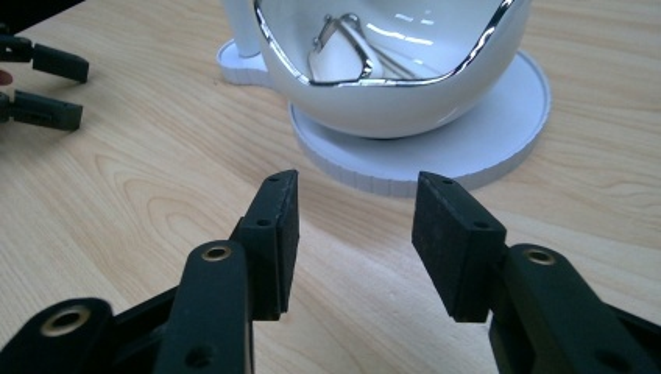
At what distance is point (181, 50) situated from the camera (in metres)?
0.33

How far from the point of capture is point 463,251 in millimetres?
74

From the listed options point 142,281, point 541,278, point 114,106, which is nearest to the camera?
point 541,278

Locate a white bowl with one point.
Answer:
(388, 70)

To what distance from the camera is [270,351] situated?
0.15 metres

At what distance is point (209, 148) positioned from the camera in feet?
0.78

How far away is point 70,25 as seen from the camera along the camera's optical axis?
0.41 meters

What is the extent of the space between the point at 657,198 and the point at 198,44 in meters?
0.37

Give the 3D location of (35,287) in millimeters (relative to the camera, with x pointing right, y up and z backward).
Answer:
(-165, -56, -188)

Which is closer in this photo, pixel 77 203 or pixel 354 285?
pixel 354 285

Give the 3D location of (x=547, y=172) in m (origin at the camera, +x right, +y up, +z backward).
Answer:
(0.122, 0.008, -0.188)

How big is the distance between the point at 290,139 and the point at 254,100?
5.8 cm

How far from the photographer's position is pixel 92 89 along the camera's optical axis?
0.31 meters

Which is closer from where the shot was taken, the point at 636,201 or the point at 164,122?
the point at 636,201

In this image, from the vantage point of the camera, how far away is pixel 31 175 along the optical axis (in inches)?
9.75

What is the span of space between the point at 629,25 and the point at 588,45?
43mm

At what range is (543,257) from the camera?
0.223 ft

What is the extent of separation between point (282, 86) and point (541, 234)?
0.15 m

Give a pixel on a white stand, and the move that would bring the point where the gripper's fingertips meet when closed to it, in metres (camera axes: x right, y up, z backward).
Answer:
(437, 148), offset (0.052, 0.028, -0.079)
